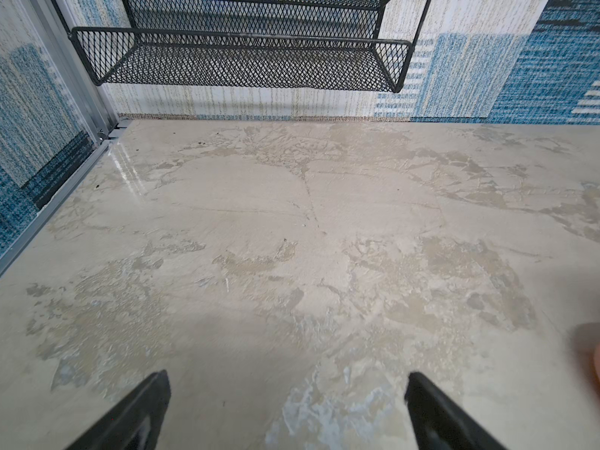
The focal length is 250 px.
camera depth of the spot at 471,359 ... 17.8 cm.
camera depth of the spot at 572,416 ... 16.1 cm.
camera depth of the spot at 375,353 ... 17.5 cm.
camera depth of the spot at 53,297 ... 18.4 cm.
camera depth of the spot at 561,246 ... 24.7 cm.
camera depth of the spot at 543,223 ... 26.6 cm.
